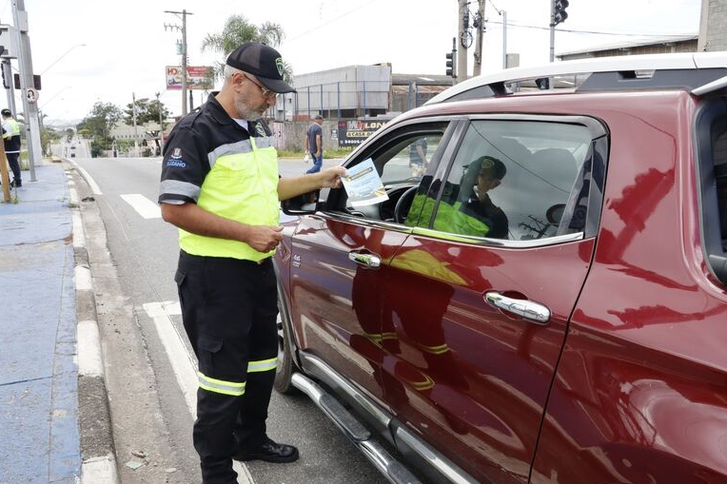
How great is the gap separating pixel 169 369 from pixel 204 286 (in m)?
2.00

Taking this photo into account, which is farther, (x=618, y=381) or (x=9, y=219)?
(x=9, y=219)

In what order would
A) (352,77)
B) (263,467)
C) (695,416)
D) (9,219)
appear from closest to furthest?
(695,416)
(263,467)
(9,219)
(352,77)

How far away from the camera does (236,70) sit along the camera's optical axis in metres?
2.66

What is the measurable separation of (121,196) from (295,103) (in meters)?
25.8

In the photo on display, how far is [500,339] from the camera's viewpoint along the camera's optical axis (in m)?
1.87

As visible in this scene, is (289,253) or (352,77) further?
(352,77)

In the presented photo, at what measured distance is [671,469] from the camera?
53.6 inches

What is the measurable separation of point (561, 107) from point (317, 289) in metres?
1.56

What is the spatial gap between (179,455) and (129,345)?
1862 mm

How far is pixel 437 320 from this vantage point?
7.10 ft

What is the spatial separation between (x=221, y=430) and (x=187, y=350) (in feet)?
6.87

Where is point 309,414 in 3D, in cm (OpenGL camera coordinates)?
(-32, -103, -371)

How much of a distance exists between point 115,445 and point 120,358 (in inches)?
52.7

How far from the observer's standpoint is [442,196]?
2.47 m

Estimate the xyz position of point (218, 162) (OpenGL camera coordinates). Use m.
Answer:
(-0.62, 0.34, -2.64)

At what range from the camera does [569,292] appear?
171 centimetres

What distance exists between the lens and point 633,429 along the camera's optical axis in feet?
4.78

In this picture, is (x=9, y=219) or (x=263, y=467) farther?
(x=9, y=219)

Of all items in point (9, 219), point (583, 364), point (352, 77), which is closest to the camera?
point (583, 364)

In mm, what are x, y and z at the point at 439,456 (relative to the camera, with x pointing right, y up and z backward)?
(269, -765, -2195)

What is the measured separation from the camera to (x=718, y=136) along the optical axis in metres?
1.71

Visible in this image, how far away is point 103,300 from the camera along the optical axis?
20.0 feet
